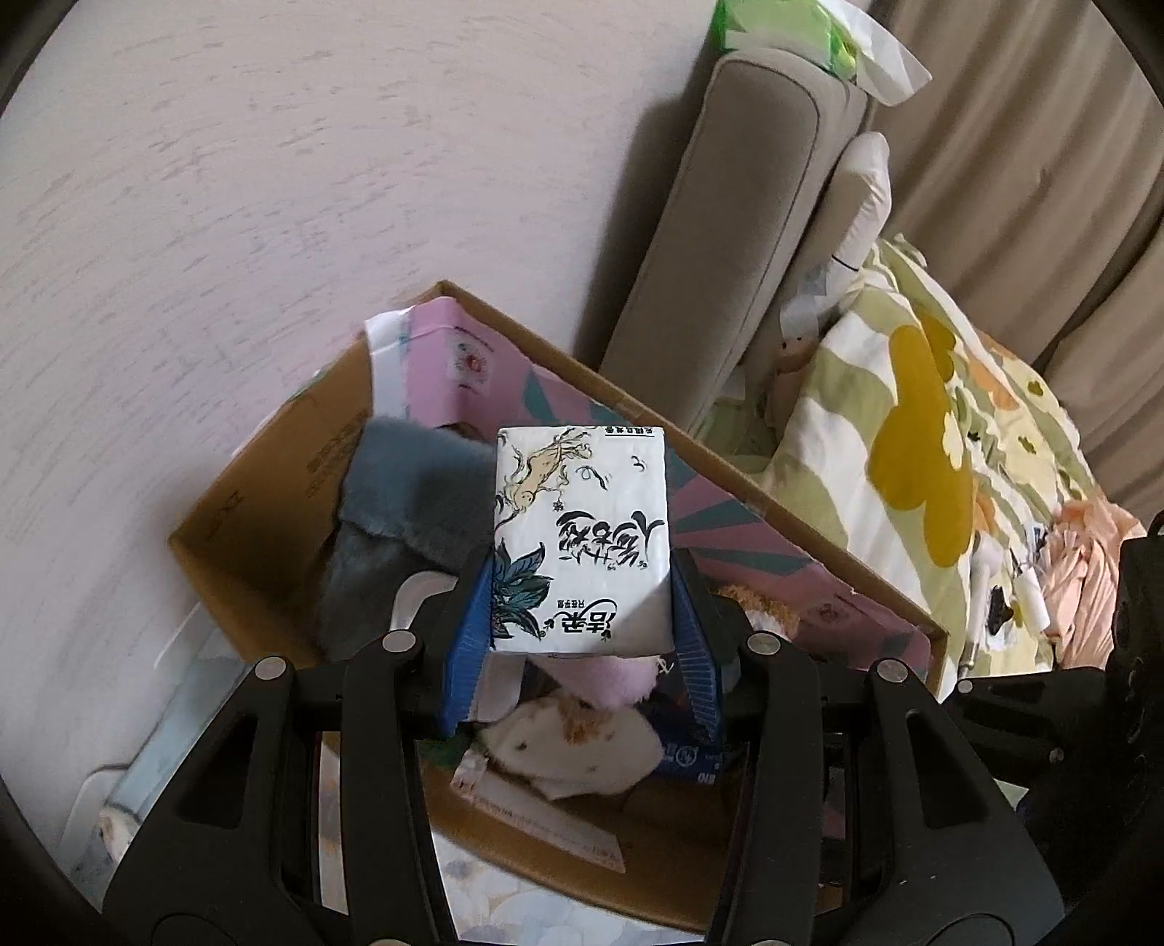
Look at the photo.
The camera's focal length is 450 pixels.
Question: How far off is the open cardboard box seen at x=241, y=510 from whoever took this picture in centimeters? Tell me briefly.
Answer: 15.8cm.

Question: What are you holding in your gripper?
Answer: A small white pack with Chinese writing.

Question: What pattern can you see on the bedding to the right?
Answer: It has green and white wavy stripes with a large mustard-yellow flower shape.

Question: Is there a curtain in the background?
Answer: Yes, a beige-brown one.

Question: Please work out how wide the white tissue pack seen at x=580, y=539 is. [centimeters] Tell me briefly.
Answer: About 4.4cm.

